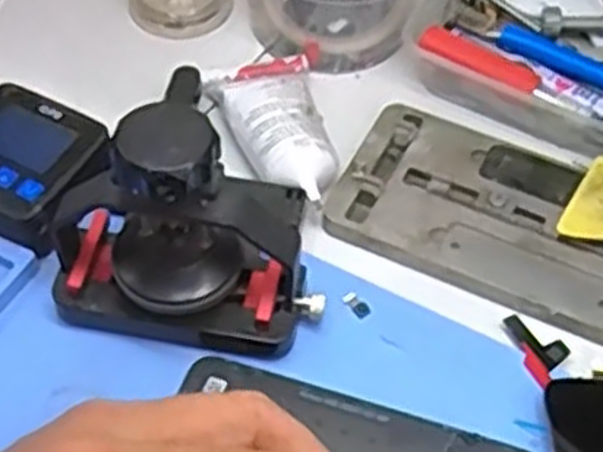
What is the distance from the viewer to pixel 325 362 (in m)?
0.42

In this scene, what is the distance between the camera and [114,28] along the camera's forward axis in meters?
0.61

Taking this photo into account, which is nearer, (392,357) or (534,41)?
(392,357)

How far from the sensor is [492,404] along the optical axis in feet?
1.33

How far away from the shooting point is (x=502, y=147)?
49.4cm

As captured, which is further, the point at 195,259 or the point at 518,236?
the point at 518,236

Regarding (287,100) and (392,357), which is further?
(287,100)

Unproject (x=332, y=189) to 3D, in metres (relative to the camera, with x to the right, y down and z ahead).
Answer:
(0.016, -0.018, 0.476)

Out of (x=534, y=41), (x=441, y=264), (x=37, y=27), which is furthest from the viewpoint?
(x=37, y=27)

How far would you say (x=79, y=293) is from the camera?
41.1cm

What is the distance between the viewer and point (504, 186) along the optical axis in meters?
0.47

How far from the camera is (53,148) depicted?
0.45 m

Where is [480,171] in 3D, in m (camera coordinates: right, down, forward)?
(0.090, -0.027, 0.479)

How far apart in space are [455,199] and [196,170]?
16.8cm

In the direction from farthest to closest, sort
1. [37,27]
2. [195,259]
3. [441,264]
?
[37,27], [441,264], [195,259]

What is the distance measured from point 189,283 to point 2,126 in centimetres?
14.0

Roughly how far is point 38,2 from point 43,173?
189mm

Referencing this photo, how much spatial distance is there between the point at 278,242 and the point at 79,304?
0.312 ft

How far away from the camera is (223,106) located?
507mm

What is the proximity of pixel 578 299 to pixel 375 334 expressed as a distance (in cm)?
9.7

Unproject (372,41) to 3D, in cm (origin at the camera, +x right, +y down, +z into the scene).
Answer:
(4.0, -10.4, 54.2)

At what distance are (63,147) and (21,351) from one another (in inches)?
4.01

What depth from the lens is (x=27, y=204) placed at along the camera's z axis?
1.399 ft
